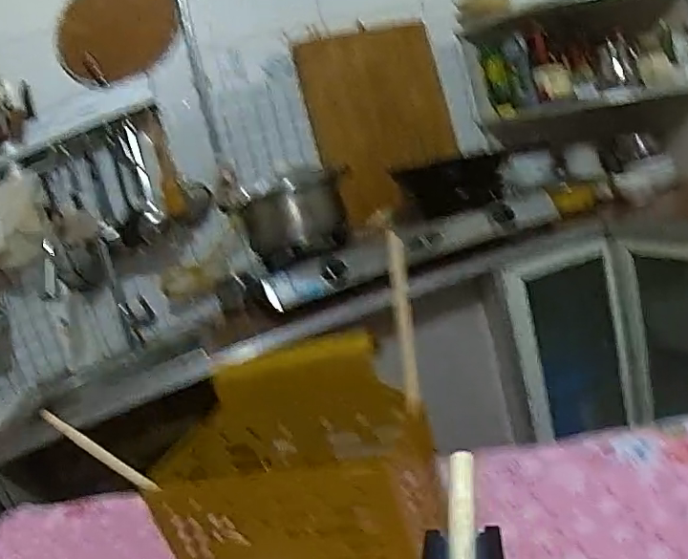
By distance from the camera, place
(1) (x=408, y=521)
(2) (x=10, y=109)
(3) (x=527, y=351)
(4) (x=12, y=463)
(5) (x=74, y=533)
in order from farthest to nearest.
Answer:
(2) (x=10, y=109) > (3) (x=527, y=351) > (4) (x=12, y=463) > (5) (x=74, y=533) > (1) (x=408, y=521)

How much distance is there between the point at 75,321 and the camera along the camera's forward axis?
1.513 meters

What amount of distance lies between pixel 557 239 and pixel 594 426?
20.10 inches

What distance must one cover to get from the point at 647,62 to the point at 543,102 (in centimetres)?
34.2

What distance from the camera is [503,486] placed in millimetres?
408

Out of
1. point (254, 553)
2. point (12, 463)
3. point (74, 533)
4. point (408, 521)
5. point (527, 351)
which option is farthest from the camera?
point (527, 351)

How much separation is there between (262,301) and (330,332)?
31.5cm

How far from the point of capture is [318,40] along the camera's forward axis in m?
1.674

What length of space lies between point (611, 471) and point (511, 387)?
99.5cm

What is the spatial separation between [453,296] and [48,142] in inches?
45.06

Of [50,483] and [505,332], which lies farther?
[505,332]

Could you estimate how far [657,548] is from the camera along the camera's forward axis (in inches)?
11.37

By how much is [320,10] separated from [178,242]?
80.3 centimetres

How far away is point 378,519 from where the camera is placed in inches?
10.00

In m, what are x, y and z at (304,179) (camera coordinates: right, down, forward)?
(-0.093, -0.226, 1.317)

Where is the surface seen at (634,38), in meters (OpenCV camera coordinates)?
(0.850, -0.796, 1.574)

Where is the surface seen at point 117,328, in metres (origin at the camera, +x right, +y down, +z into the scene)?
(-0.648, 0.113, 1.586)

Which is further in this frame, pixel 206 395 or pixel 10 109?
pixel 10 109

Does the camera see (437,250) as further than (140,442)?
Yes

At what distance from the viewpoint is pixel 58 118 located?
1.493 meters

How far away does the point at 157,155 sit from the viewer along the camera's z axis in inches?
61.18

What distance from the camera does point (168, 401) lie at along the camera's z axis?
118.6 cm

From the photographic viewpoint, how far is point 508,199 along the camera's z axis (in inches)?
54.48
